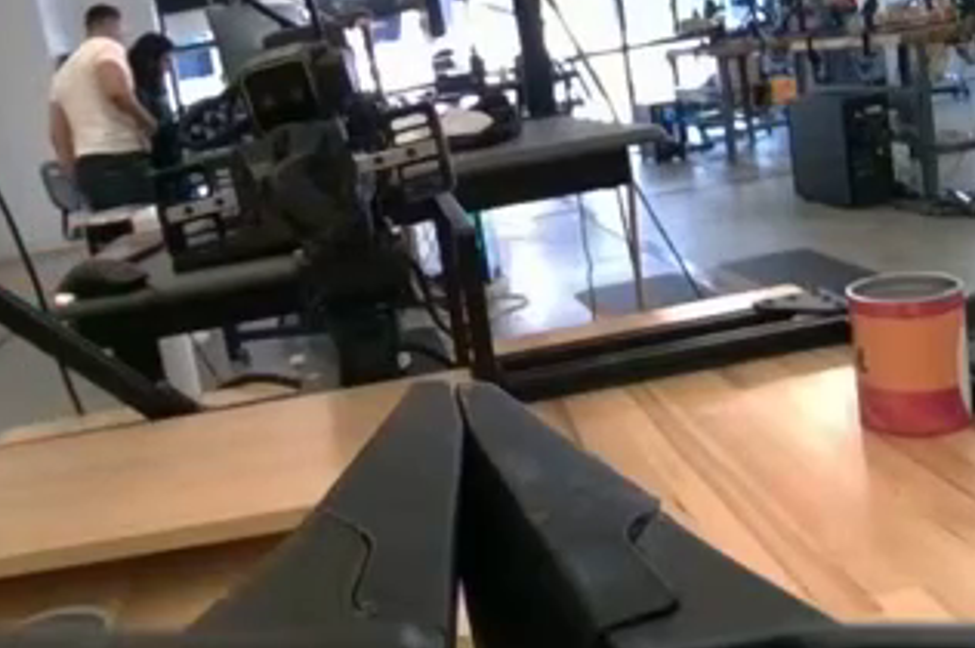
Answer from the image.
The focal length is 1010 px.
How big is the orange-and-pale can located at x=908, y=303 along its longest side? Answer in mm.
Roughly 101 millimetres.
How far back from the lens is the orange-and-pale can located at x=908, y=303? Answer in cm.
Roughly 59.0 centimetres.
